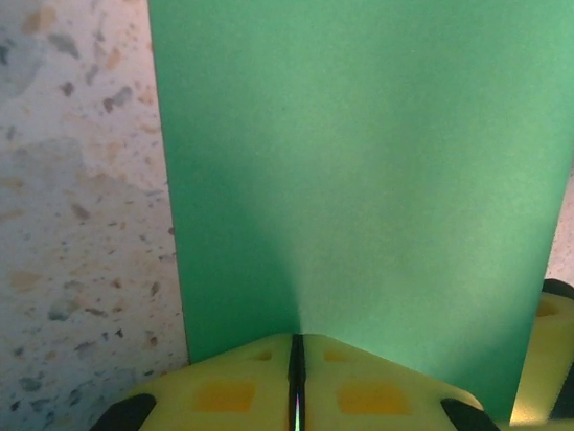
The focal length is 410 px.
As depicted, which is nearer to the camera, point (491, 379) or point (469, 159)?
point (469, 159)

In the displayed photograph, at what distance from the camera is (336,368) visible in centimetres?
7.2

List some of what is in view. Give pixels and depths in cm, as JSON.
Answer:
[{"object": "paper", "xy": [375, 141], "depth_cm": 7.7}]

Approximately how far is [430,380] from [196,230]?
4.6 cm

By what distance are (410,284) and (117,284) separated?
2.54 inches

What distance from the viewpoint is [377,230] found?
86 mm

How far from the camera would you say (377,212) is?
0.276 feet

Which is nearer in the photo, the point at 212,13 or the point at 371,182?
the point at 212,13

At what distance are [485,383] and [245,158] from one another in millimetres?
103

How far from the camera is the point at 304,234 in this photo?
0.078 meters

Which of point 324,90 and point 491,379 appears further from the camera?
point 491,379

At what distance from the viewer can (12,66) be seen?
0.043 m

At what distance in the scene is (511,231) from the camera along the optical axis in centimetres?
10.2

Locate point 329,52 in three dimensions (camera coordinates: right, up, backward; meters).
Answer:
(0.007, 0.027, -0.066)

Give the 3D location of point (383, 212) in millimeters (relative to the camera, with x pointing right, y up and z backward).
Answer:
(20, 1, -85)

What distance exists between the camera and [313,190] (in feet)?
0.246

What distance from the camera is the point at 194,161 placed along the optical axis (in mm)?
61
